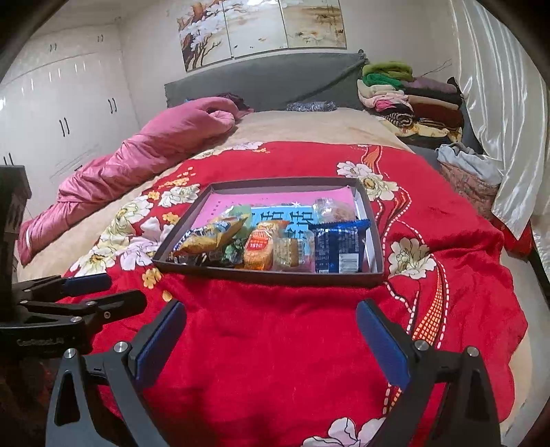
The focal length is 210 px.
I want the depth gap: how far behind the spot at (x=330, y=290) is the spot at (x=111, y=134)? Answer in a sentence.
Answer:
Along the optical axis, the spot at (x=111, y=134) is offset behind the spot at (x=330, y=290) by 1.561 m.
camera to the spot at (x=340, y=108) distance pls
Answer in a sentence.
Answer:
The photo places the spot at (x=340, y=108) at a depth of 1.528 m.
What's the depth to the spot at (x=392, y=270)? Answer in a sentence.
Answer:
The camera is separated from the spot at (x=392, y=270) by 0.242 m.
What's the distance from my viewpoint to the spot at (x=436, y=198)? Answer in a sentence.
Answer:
Looking through the camera, the spot at (x=436, y=198) is about 0.301 m away.
